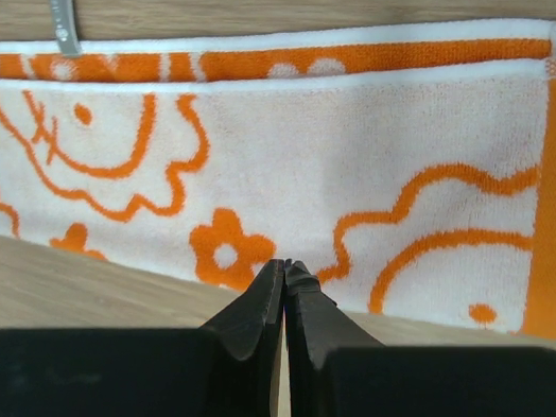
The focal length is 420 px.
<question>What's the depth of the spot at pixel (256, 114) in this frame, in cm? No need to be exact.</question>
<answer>20 cm.</answer>
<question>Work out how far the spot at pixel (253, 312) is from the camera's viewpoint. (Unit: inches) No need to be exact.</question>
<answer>4 in.</answer>
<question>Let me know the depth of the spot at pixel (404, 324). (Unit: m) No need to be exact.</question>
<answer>0.21 m.</answer>
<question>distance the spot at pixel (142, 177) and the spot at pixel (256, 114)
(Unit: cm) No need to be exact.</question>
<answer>9 cm.</answer>
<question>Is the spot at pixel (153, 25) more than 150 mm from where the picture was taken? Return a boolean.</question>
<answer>True</answer>
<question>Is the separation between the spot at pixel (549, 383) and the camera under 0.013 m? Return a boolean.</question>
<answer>False</answer>
